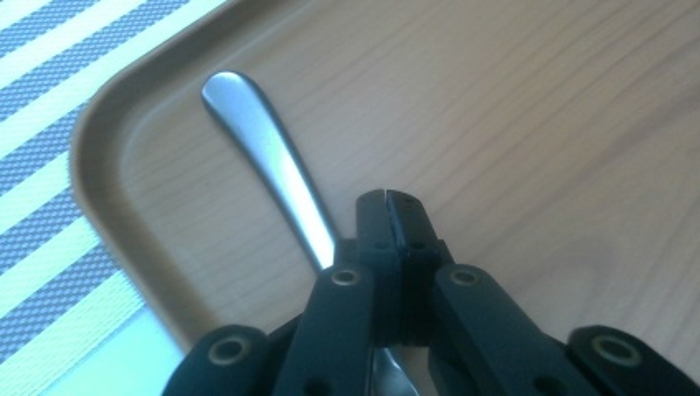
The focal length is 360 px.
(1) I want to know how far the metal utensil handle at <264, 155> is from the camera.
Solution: About 113 mm
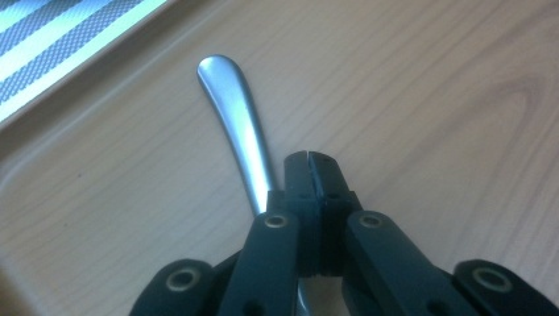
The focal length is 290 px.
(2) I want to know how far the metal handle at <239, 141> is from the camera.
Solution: About 114 mm
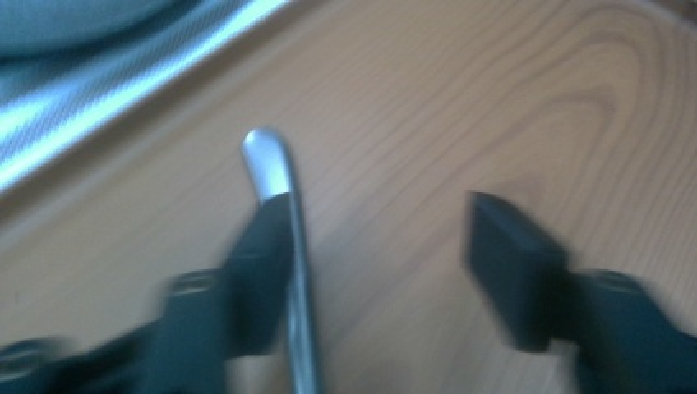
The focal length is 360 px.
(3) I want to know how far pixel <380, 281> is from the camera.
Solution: About 132 mm
